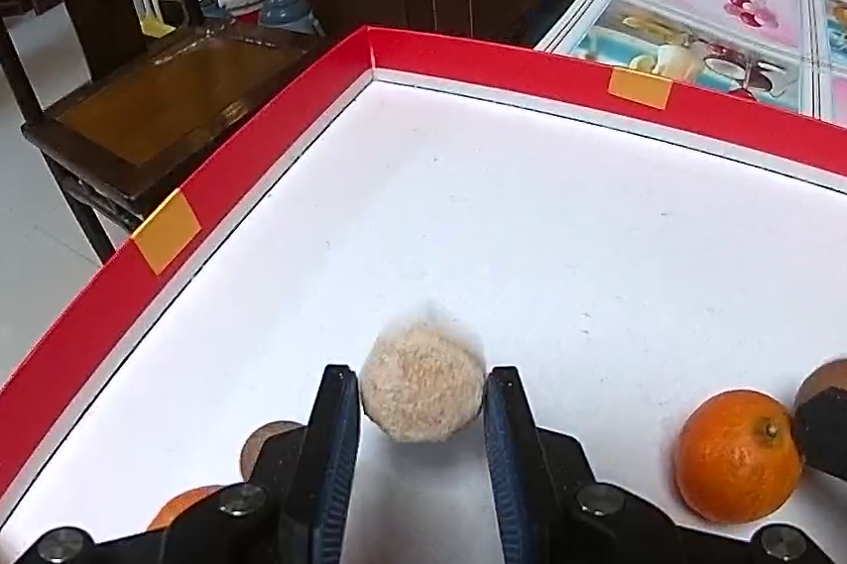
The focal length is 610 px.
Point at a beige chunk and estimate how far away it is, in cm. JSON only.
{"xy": [419, 379], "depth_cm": 11.6}
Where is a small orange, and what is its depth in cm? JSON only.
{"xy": [738, 464], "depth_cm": 11.3}
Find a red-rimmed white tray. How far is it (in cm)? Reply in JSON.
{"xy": [651, 245], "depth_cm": 19.7}
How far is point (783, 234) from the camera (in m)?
0.196
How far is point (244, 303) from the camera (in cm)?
19.1
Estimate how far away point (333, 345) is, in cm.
17.7
